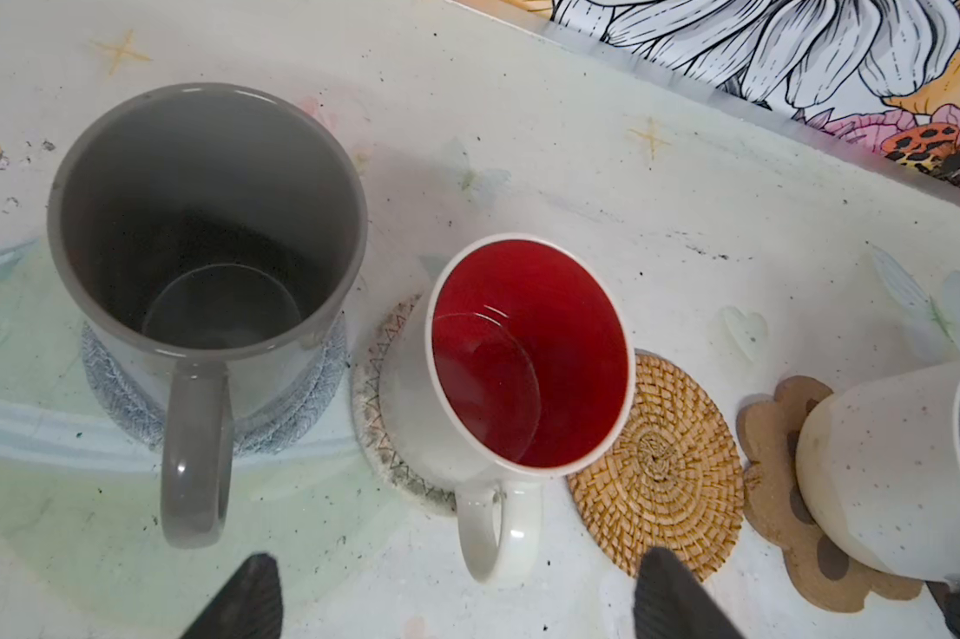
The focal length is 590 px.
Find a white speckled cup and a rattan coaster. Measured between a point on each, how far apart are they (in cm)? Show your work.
White speckled cup: at (955, 485), depth ≈ 24.3 cm
Rattan coaster: at (660, 492), depth ≈ 29.9 cm
Difference in the image plane ≈ 10.6 cm
Depth difference = 29.9 − 24.3 = 5.6 cm
Total distance = √(difference in the image plane² + depth difference²) = √(10.6² + 5.6²) = 12.0 cm
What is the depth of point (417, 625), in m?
0.24
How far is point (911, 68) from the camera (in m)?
0.45
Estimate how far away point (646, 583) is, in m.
0.09
